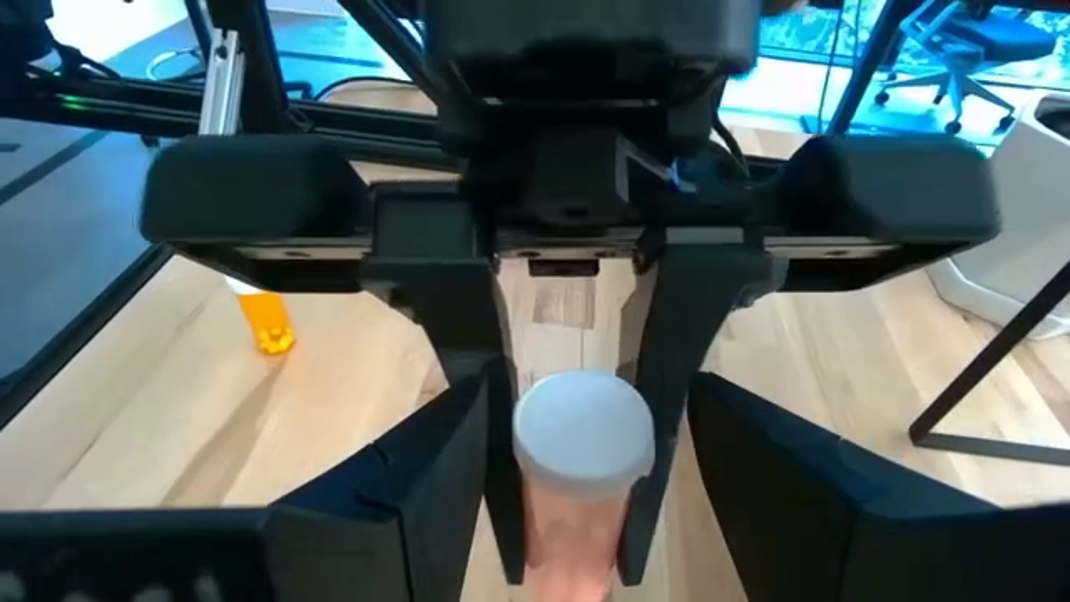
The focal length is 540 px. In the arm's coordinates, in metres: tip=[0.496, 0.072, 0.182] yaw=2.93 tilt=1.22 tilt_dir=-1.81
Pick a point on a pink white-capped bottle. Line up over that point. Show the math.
Pink white-capped bottle: pixel (580, 415)
Going straight down, the gripper lands at: (598, 393)
Offset right in the image ~ -0.004 m
Offset up in the image ~ -0.006 m
Image right, in the arm's axes = (cos(yaw), sin(yaw)) = (cos(2.93), sin(2.93)) = (-0.978, 0.210)
Image up, in the arm's axes = (-sin(yaw), cos(yaw)) = (-0.210, -0.978)
Move = offset right * image right + offset up * image up = -0.004 * (-0.978, 0.210) + (-0.006) * (-0.210, -0.978) = (0.005, 0.005) m
Goal = tip + move = (0.496, 0.072) + (0.005, 0.005) = (0.501, 0.077) m
Distance to move = sqrt(0.005**2 + 0.005**2) = 0.007 m
Lined up to begin with (within 0.02 m)? 0.007 < 0.02, so yes
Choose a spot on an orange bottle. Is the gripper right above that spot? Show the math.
Orange bottle: pixel (261, 303)
Going straight down, the gripper lands at: (598, 393)
Offset right in the image ~ -0.167 m
Offset up in the image ~ 0.167 m
Image right, in the arm's axes = (cos(yaw), sin(yaw)) = (cos(2.93), sin(2.93)) = (-0.978, 0.210)
Image up, in the arm's axes = (-sin(yaw), cos(yaw)) = (-0.210, -0.978)
Move = offset right * image right + offset up * image up = -0.167 * (-0.978, 0.210) + 0.167 * (-0.210, -0.978) = (0.128, -0.198) m
Goal = tip + move = (0.496, 0.072) + (0.128, -0.198) = (0.624, -0.126) m
Distance to move = sqrt(0.128**2 + (-0.198)**2) = 0.236 m
Lined up (within 0.02 m)? 0.236 >= 0.02, so no
